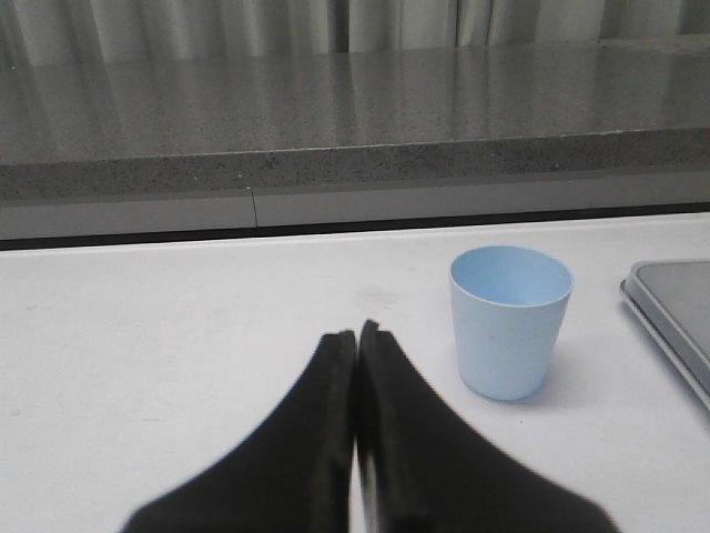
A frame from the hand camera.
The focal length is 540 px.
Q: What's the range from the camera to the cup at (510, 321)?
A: 32.5 cm
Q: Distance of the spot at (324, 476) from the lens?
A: 6.9 cm
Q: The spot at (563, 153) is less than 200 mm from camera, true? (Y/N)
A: N
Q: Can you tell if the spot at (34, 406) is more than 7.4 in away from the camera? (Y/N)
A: Y
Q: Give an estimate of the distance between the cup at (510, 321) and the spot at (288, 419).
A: 26.3 cm
